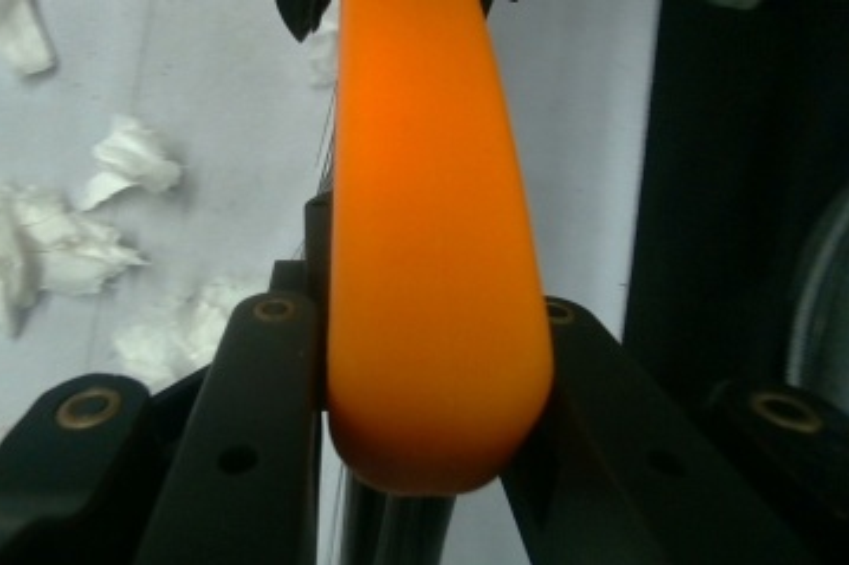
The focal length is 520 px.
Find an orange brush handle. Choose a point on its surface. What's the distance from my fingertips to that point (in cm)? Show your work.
Where the fingertips would meet: pixel (372, 261), depth ≈ 10.8 cm
Orange brush handle: pixel (438, 325), depth ≈ 7.1 cm
Forward = object depth − fingertip depth = 7.1 − 10.8 = -3.7 cm
Right of the fingertips ≈ 0.7 cm
Down from the fingertips ≈ 1.0 cm
Total distance = √(forward² + right² + down²) = √((-3.7)² + 0.7² + 1.0²) = 3.9 cm
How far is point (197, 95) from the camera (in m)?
0.194
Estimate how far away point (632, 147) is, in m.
0.208
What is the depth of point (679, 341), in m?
0.216
